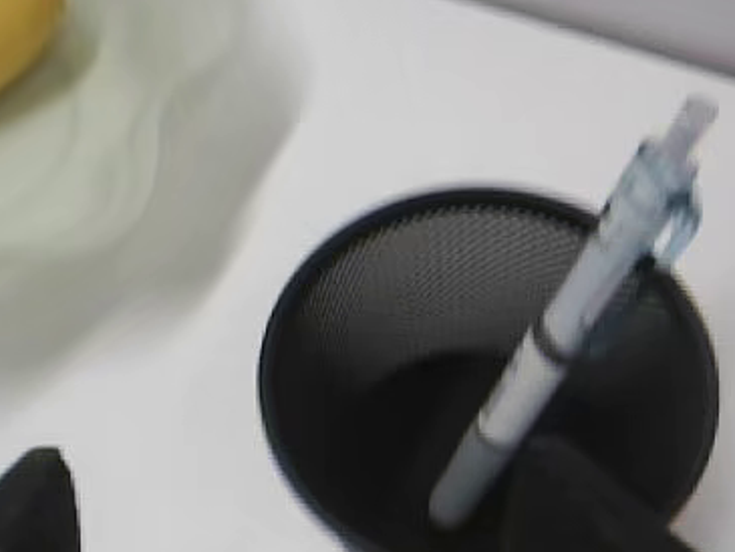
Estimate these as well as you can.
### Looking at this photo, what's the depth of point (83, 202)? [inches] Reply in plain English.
The range from the camera to point (83, 202) is 12.6 inches.

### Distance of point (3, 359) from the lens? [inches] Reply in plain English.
Seen from the camera, point (3, 359) lies at a depth of 11.9 inches.

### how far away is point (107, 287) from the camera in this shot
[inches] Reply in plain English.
From the viewpoint of this photo, point (107, 287) is 12.2 inches away.

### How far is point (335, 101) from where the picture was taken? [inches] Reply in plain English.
In this image, the depth of point (335, 101) is roughly 13.0 inches.

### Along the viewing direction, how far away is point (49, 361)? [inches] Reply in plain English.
From the viewpoint of this photo, point (49, 361) is 11.8 inches away.

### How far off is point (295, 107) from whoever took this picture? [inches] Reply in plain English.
Relative to the camera, point (295, 107) sits at a depth of 13.0 inches.

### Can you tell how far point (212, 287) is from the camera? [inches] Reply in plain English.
From the look of it, point (212, 287) is 12.0 inches from the camera.

